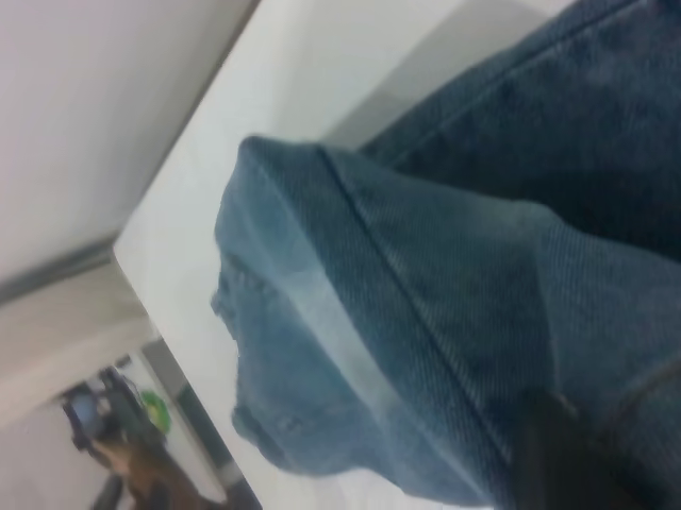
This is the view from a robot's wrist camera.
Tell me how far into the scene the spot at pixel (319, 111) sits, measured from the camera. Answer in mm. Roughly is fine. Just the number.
339
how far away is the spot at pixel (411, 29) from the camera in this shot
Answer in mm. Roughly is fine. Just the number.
267
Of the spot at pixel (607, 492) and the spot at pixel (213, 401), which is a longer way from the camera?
spot at pixel (213, 401)
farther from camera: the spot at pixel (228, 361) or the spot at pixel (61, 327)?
spot at pixel (61, 327)
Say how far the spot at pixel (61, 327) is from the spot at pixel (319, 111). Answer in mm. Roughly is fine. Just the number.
547
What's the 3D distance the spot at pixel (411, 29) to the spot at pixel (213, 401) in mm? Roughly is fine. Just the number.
563
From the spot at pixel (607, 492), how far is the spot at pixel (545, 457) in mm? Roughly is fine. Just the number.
11
